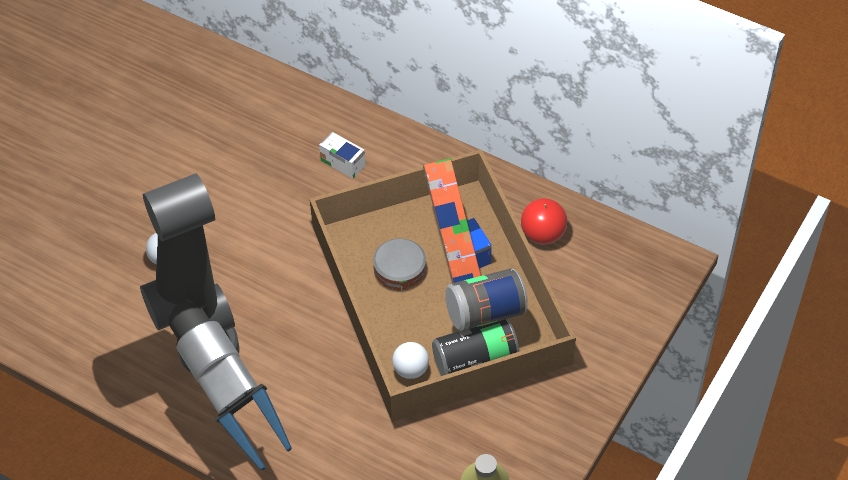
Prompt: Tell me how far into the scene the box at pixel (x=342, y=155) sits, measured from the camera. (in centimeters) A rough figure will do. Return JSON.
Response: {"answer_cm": 279}

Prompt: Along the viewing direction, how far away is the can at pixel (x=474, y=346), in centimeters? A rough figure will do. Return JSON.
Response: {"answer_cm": 253}

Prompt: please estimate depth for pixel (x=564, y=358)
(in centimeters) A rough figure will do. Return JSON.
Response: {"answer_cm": 256}

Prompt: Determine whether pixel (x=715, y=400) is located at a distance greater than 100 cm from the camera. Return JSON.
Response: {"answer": true}

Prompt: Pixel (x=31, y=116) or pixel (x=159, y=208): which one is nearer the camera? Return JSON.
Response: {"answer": "pixel (x=159, y=208)"}

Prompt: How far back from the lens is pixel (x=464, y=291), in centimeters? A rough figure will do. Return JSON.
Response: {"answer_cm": 251}

